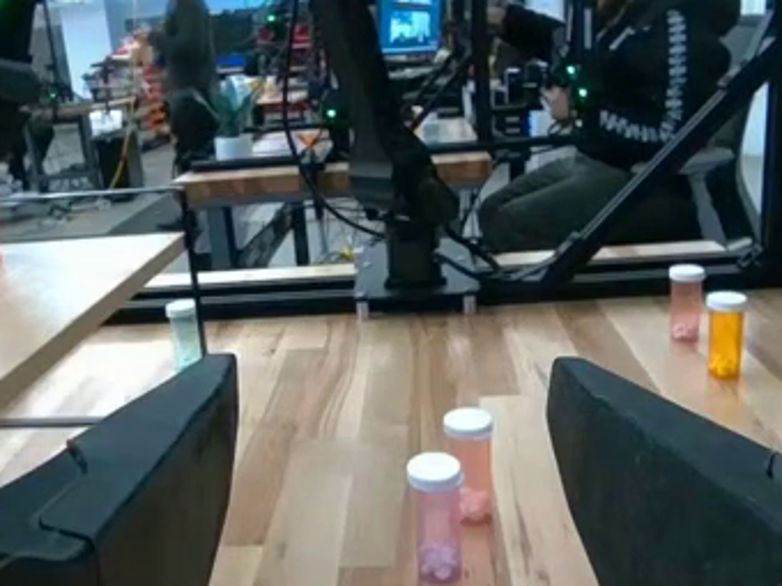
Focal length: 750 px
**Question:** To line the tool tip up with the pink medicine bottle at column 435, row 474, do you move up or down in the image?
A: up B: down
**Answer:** B

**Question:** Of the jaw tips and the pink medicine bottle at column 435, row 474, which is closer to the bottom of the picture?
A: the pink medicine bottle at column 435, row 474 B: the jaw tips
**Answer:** A

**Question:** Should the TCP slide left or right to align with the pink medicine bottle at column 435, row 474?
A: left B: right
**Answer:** B

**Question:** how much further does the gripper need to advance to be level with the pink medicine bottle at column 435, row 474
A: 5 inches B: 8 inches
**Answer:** B

